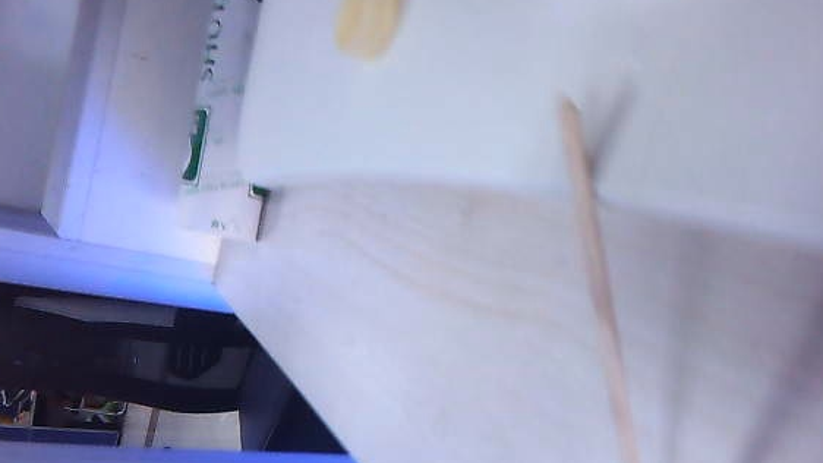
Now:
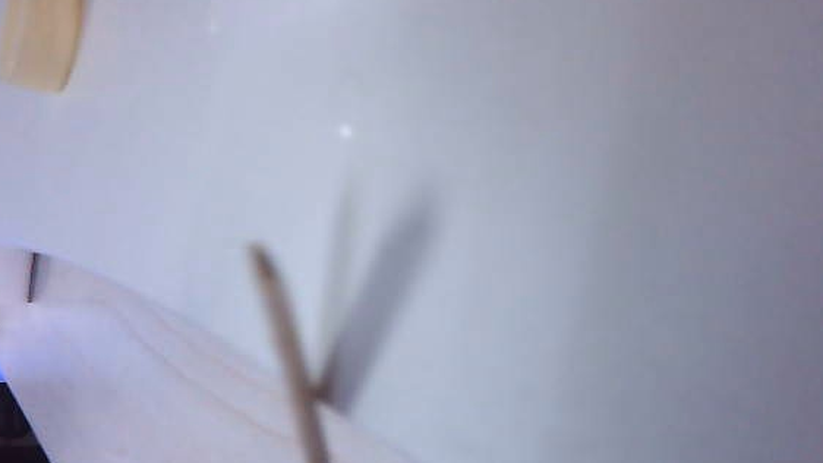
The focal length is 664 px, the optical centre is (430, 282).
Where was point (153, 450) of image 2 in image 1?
[382, 338]
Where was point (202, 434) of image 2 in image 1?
[431, 320]
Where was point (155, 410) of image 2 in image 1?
[386, 309]
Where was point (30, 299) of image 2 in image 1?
[258, 238]
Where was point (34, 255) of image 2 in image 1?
[264, 203]
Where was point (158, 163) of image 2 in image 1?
[478, 99]
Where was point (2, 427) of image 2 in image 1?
[178, 369]
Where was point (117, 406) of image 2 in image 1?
[348, 311]
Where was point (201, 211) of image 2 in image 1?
[519, 122]
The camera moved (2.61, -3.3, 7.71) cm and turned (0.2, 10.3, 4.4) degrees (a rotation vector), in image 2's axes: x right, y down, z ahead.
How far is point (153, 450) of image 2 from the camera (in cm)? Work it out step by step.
Match in image 1: (382, 338)
Lens distortion: small
Without the rotation = (382, 338) rotated by (-0.2, -10.3, -4.4) degrees = (264, 350)
Disparity in x = 264 - 153 = 111 px
Pixels from centre = 264 - 430 = -166 px
Depth = (focal length · move right - pixels from centre · move ahead) / disparity = (664 · 2.61 - (-166) · 7.71) / 111 = (1733.04 - (-1279.86)) / 111 = 3012.9 / 111 = 27.1 cm
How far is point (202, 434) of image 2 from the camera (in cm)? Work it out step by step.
Match in image 1: (431, 320)
Lens distortion: small
Without the rotation = (431, 320) rotated by (-0.2, -10.3, -4.4) degrees = (314, 327)
Disparity in x = 314 - 202 = 112 px
Pixels from centre = 314 - 430 = -116 px
Depth = (focal length · move right - pixels from centre · move ahead) / disparity = (664 · 2.61 - (-116) · 7.71) / 112 = (1733.04 - (-894.36)) / 112 = 2627.4 / 112 = 23.5 cm
